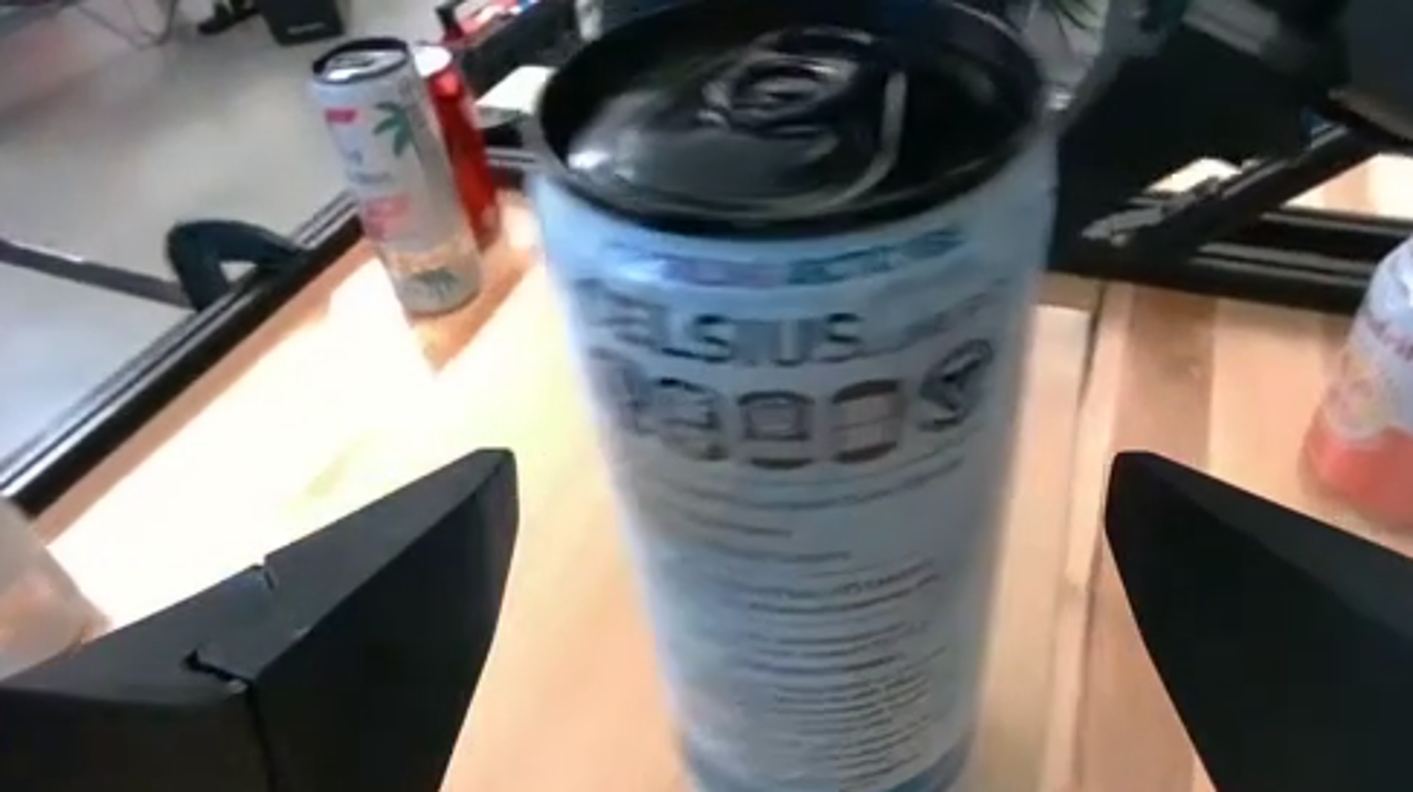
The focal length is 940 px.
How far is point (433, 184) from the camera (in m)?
0.532
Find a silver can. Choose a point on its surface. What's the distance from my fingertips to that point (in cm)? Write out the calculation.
Where the fingertips would meet: at (824, 497), depth ≈ 11.0 cm
Silver can: at (367, 82), depth ≈ 48.3 cm
Forward = object depth - fingertip depth = 48.3 - 11.0 = 37.3 cm
Right of the fingertips ≈ -20.1 cm
Down from the fingertips ≈ -14.8 cm
Straight-line distance = sqrt(forward^2 + right^2 + down^2) = sqrt(37.3^2 + (-20.1)^2 + (-14.8)^2) = 44.9 cm
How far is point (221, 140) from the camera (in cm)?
274.5
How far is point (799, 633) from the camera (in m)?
0.148
